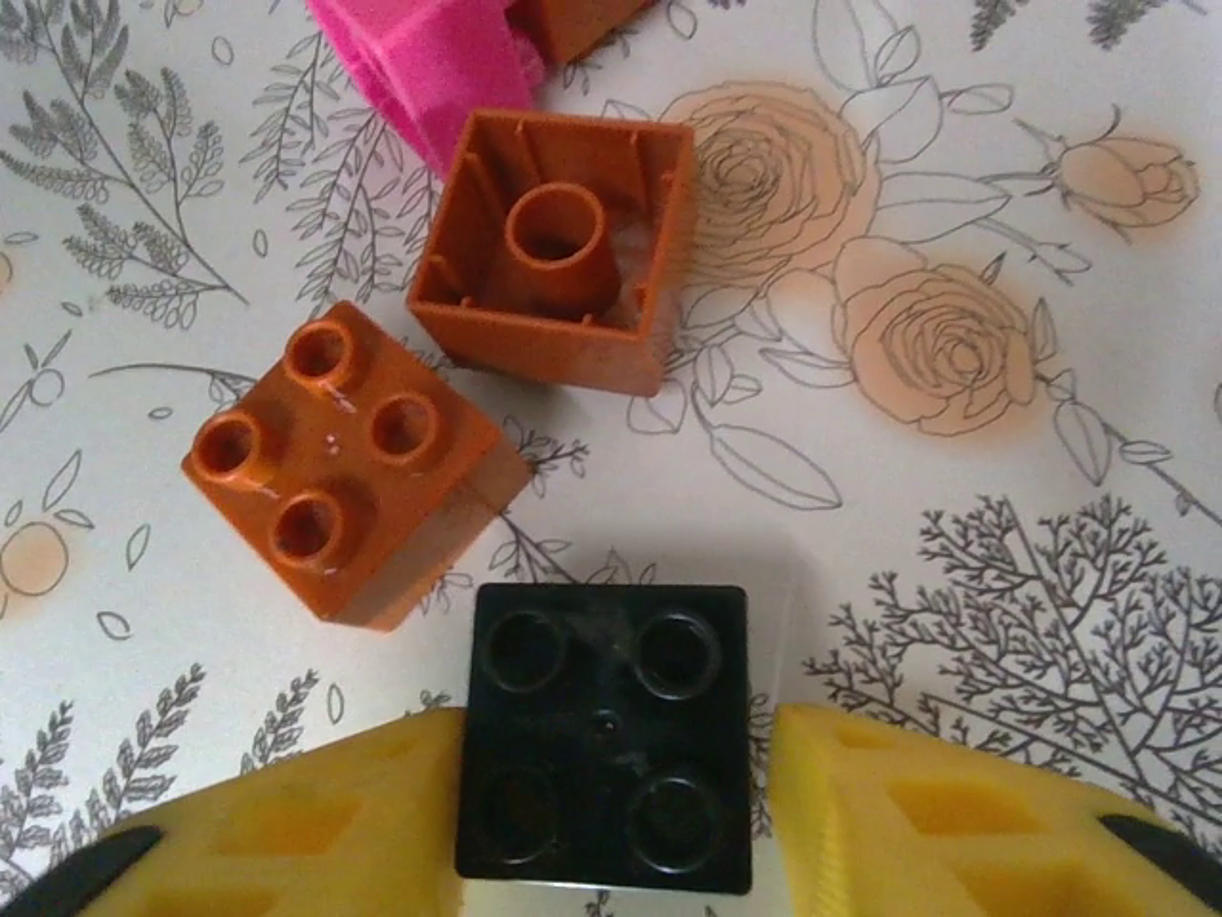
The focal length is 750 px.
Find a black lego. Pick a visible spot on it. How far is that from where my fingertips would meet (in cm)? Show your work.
Where the fingertips would meet: at (626, 742), depth: about 9.3 cm
Black lego: at (606, 734), depth: about 8.6 cm
Forward = object depth - fingertip depth = 8.6 - 9.3 = -0.7 cm
Right of the fingertips: about -0.2 cm
Down from the fingertips: about -0.4 cm
Straight-line distance = sqrt(forward^2 + right^2 + down^2) = sqrt((-0.7)^2 + (-0.2)^2 + (-0.4)^2) = 0.8 cm
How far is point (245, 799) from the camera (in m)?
0.068
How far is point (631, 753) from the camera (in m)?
0.085
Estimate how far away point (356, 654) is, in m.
0.106
